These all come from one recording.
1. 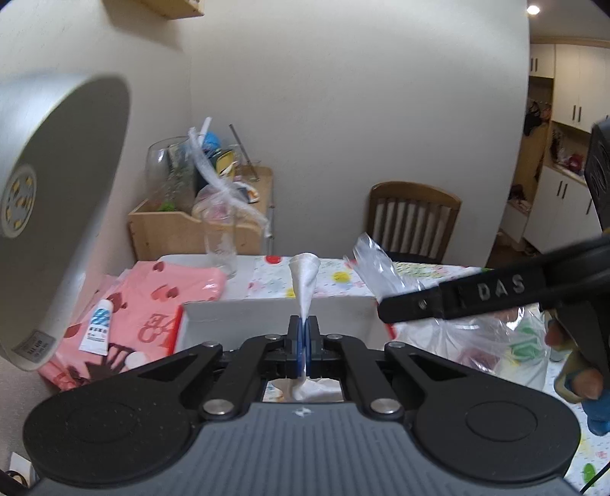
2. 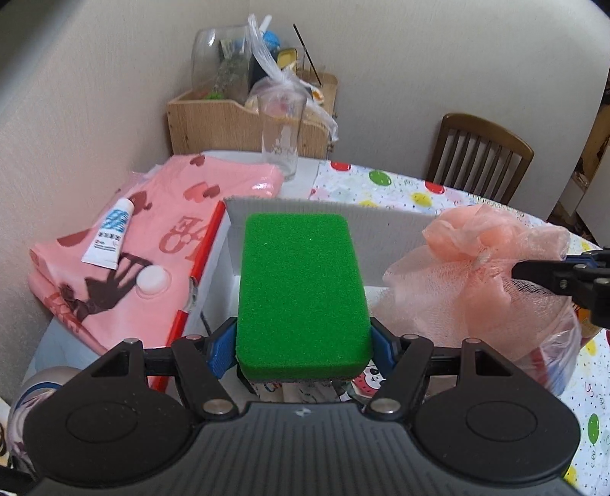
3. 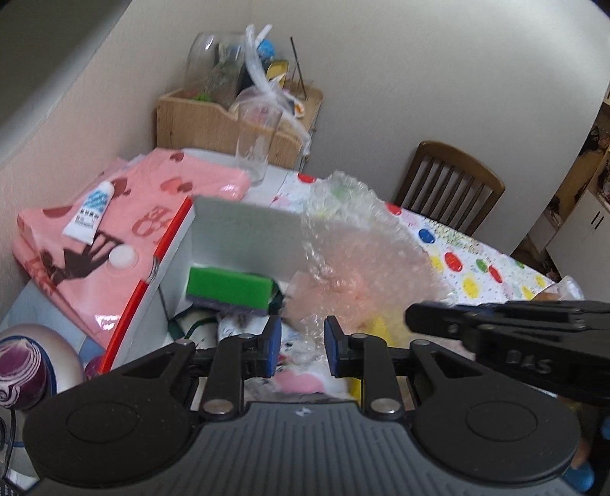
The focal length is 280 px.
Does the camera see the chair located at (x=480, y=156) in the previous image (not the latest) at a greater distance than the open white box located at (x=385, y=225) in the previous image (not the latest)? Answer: yes
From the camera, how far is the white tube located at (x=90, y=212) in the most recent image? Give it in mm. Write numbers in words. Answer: three hundred forty-one millimetres
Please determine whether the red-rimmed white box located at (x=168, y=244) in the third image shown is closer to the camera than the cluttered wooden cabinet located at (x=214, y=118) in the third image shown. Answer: yes
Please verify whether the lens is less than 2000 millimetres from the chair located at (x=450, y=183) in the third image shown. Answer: yes
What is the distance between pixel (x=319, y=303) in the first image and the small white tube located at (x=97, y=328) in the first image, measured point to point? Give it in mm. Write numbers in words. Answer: three hundred eighty-eight millimetres
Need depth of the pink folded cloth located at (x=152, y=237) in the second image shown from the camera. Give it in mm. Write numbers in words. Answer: three hundred fifty-six millimetres
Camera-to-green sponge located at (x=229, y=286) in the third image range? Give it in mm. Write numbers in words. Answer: two hundred twenty-one millimetres
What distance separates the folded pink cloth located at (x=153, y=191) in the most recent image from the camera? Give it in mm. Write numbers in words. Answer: four hundred twenty-six millimetres
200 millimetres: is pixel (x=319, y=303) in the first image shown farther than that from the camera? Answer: yes
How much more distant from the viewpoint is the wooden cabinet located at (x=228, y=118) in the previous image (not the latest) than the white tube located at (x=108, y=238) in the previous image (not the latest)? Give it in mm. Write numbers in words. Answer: one hundred eighty-three millimetres
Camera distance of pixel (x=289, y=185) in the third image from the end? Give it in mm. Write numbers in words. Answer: one thousand two hundred forty-two millimetres
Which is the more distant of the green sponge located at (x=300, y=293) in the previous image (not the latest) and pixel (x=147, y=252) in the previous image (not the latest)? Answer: pixel (x=147, y=252) in the previous image (not the latest)
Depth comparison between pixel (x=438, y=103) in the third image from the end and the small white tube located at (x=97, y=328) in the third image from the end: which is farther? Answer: pixel (x=438, y=103) in the third image from the end
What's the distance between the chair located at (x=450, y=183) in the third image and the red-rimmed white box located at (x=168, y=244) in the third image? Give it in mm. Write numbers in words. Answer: one thousand two hundred sixty-three millimetres
